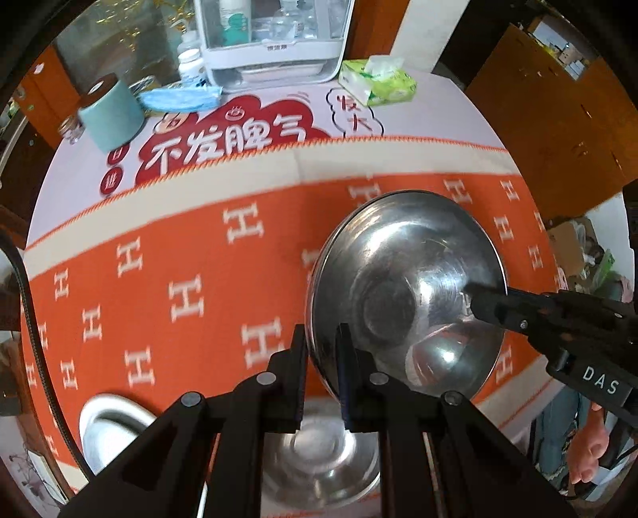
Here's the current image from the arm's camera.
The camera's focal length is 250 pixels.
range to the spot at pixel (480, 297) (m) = 0.12
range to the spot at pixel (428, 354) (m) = 0.14
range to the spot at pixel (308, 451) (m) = 0.23
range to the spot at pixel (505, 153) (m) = 0.42
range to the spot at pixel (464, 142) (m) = 0.40
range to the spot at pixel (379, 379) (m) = 0.08
